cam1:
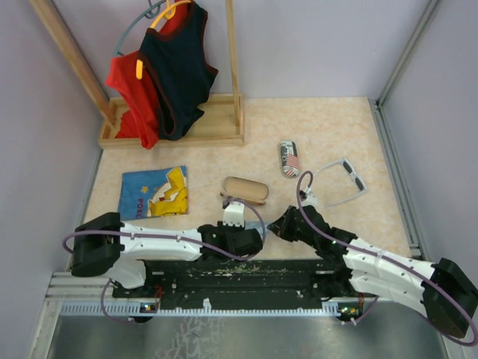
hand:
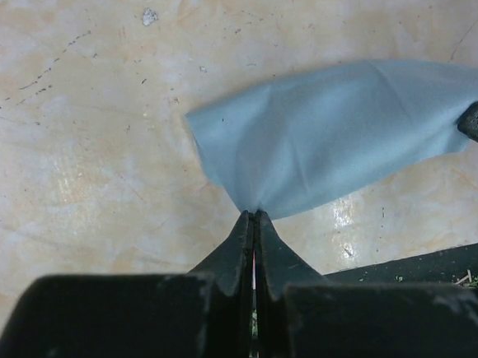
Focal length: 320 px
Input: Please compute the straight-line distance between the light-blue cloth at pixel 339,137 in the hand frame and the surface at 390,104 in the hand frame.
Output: Roughly 2.5 cm.
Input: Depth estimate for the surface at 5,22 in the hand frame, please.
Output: Roughly 17.1 cm.
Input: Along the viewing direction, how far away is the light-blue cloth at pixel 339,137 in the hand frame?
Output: Roughly 13.8 cm.
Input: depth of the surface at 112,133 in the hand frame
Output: Roughly 18.1 cm.
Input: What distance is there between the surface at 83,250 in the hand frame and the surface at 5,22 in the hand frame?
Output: Roughly 12.8 cm.
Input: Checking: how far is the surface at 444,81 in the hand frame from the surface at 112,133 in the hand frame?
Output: Roughly 16.5 cm.
